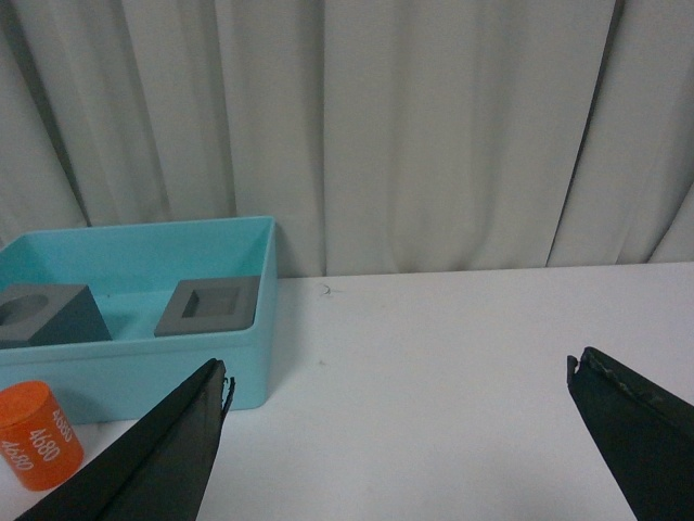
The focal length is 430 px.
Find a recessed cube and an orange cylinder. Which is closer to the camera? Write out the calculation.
Recessed cube: pixel (203, 304), depth ≈ 44.9 cm
Orange cylinder: pixel (41, 450), depth ≈ 33.2 cm
Comparison: 33.2 < 44.9
Answer: orange cylinder
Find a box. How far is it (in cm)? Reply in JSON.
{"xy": [110, 380], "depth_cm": 37.5}
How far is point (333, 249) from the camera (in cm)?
59.6
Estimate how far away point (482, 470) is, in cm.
36.0
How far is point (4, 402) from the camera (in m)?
0.33
